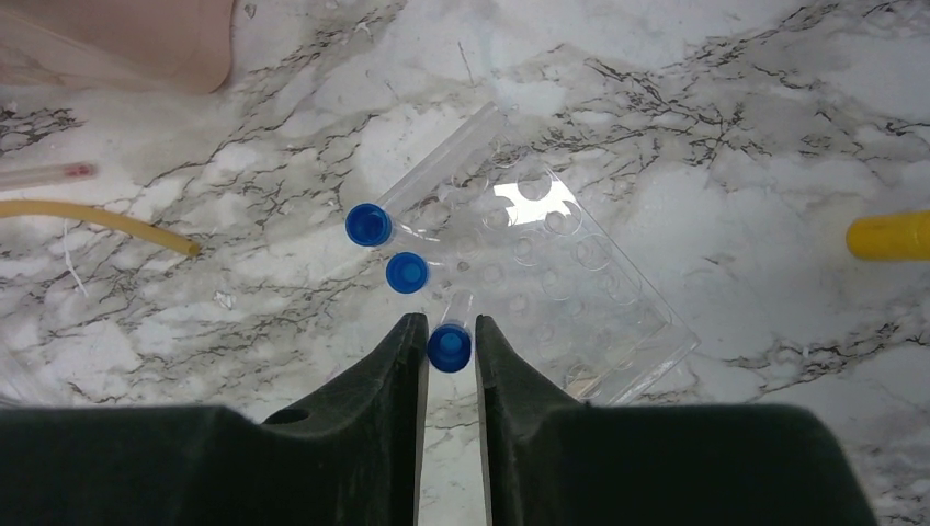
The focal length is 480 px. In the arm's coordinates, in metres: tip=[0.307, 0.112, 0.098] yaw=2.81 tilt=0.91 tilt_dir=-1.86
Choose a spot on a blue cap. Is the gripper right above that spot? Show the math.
Blue cap: at (450, 346)
Where the gripper would land: (451, 326)
Offset right in the picture ~ 0.002 m
Offset up in the picture ~ -0.005 m
Picture right, in the arm's axes = (cos(yaw), sin(yaw)) = (cos(2.81), sin(2.81)) = (-0.946, 0.326)
Picture up, in the arm's axes = (-sin(yaw), cos(yaw)) = (-0.326, -0.946)
Move = offset right * picture right + offset up * picture up = 0.002 * (-0.946, 0.326) + (-0.005) * (-0.326, -0.946) = (0.000, 0.005) m
Goal = tip + move = (0.307, 0.112) + (0.000, 0.005) = (0.307, 0.117) m
Distance to move = sqrt(0.000**2 + 0.005**2) = 0.005 m
Lined up (within 0.02 m)? 0.005 < 0.02, so yes
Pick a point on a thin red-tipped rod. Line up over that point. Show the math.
Thin red-tipped rod: at (48, 173)
Where the gripper would land: (451, 326)
Offset right in the picture ~ -0.213 m
Offset up in the picture ~ 0.072 m
Picture right, in the arm's axes = (cos(yaw), sin(yaw)) = (cos(2.81), sin(2.81)) = (-0.946, 0.326)
Picture up, in the arm's axes = (-sin(yaw), cos(yaw)) = (-0.326, -0.946)
Move = offset right * picture right + offset up * picture up = -0.213 * (-0.946, 0.326) + 0.072 * (-0.326, -0.946) = (0.178, -0.138) m
Goal = tip + move = (0.307, 0.112) + (0.178, -0.138) = (0.485, -0.026) m
Distance to move = sqrt(0.178**2 + (-0.138)**2) = 0.225 m
Lined up already (within 0.02 m)? 0.225 >= 0.02, so no
